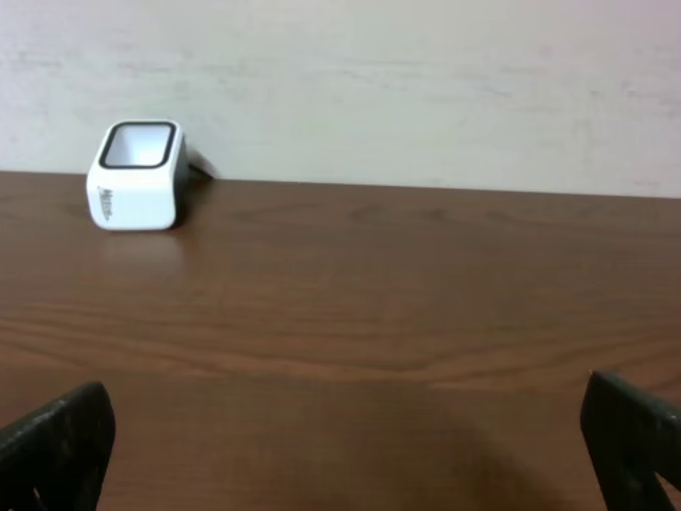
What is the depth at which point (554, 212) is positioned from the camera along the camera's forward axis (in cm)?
54.4

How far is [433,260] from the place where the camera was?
1.468 ft

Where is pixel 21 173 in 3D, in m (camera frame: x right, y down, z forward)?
(-0.422, -0.108, 0.604)

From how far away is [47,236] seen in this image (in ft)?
1.543

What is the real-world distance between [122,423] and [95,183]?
0.266m

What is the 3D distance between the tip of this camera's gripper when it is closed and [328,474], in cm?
18.4

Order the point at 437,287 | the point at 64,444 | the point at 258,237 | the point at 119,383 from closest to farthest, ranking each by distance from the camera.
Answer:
the point at 64,444 → the point at 119,383 → the point at 437,287 → the point at 258,237

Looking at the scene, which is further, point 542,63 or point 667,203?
point 667,203

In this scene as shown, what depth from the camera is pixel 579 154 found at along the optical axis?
1.833ft

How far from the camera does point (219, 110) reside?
1.824 ft

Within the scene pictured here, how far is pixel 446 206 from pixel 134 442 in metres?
0.409

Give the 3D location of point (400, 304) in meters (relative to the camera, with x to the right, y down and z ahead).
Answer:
(0.051, 0.041, 0.389)

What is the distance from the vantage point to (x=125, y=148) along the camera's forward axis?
49.2 centimetres

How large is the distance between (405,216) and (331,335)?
21.6 cm

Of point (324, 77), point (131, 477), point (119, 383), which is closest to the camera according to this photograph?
point (131, 477)

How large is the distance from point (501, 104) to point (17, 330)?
527 mm

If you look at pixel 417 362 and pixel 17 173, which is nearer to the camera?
pixel 417 362

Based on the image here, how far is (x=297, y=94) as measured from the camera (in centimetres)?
54.1

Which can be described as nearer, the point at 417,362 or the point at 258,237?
the point at 417,362

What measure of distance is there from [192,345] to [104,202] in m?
0.211

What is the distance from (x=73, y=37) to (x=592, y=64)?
0.587 metres

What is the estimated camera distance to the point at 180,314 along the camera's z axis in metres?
0.372

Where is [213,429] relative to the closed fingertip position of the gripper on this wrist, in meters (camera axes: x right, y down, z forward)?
(-0.077, 0.071, 0.185)

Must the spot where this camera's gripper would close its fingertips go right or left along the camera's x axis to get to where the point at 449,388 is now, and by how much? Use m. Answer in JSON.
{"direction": "right", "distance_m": 0.074}

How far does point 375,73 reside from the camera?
52.4cm

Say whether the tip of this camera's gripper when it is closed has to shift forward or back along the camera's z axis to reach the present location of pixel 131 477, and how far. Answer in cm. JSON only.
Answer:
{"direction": "forward", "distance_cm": 15.7}

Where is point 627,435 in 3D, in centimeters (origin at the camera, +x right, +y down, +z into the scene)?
(5.1, 3.2, 8.1)
